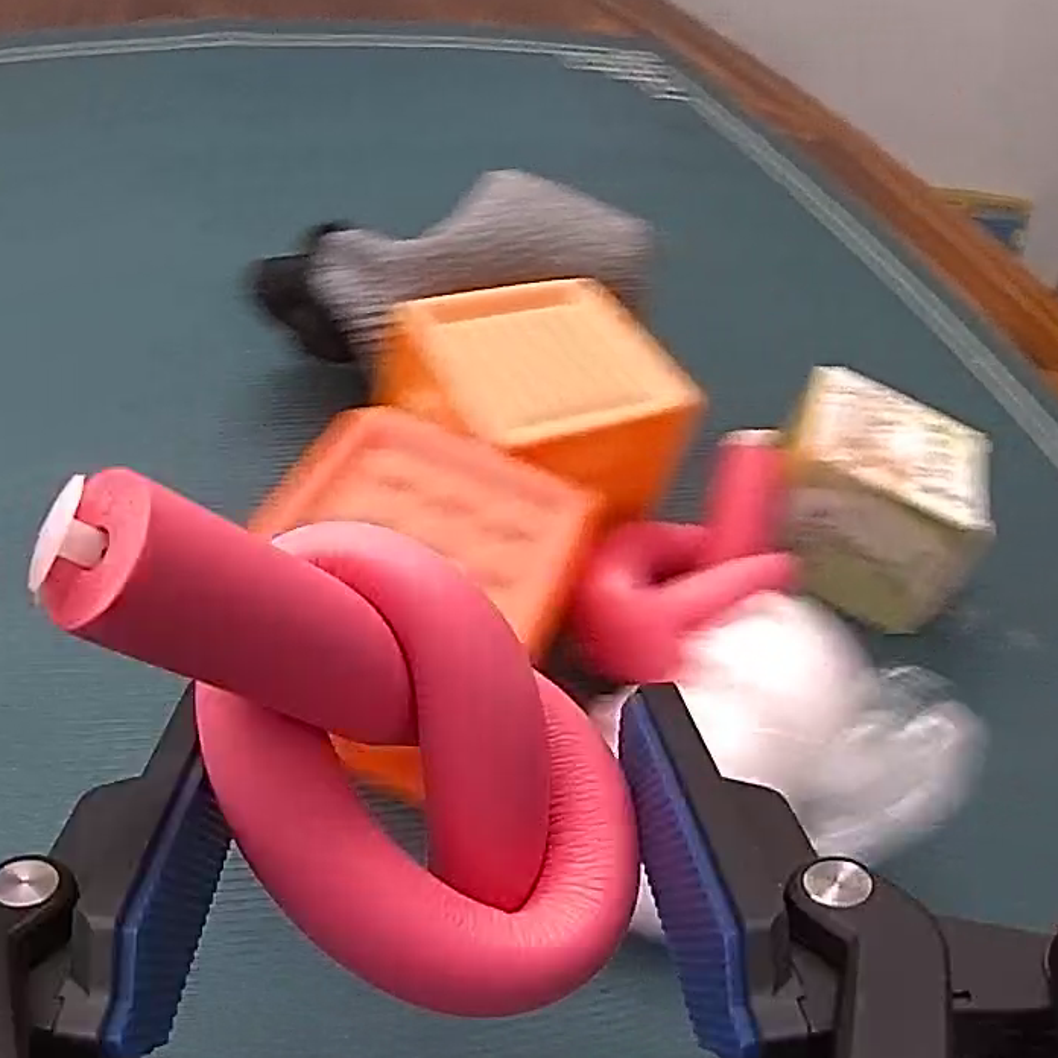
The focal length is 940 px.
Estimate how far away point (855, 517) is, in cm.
22.0
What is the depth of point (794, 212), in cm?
42.8
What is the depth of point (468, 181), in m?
0.394
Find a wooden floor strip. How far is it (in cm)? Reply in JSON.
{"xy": [876, 152], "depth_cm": 53.3}
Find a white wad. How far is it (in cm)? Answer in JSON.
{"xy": [800, 700], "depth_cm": 16.5}
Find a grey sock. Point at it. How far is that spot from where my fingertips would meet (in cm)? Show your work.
Where the fingertips would meet: at (428, 703), depth ≈ 13.1 cm
Grey sock: at (496, 243), depth ≈ 24.7 cm
Forward = object depth − fingertip depth = 24.7 − 13.1 = 11.6 cm
Right of the fingertips ≈ 1.8 cm
Down from the fingertips ≈ -9.3 cm
Straight-line distance = √(forward² + right² + down²) = √(11.6² + 1.8² + (-9.3)²) = 15.0 cm
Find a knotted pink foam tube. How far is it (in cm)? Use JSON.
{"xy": [420, 730], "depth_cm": 10.3}
